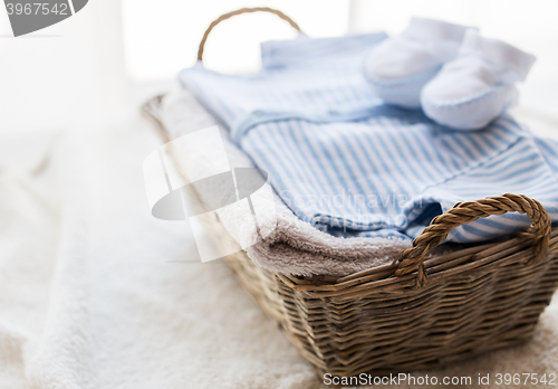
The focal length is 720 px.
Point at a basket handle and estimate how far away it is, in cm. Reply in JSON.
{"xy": [470, 216], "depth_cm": 45.5}
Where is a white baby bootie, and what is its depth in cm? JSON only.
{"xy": [475, 83], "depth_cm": 59.8}
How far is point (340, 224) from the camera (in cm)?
50.8
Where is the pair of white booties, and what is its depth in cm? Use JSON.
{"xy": [448, 74], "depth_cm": 62.3}
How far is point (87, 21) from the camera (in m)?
0.921
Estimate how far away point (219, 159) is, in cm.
55.3
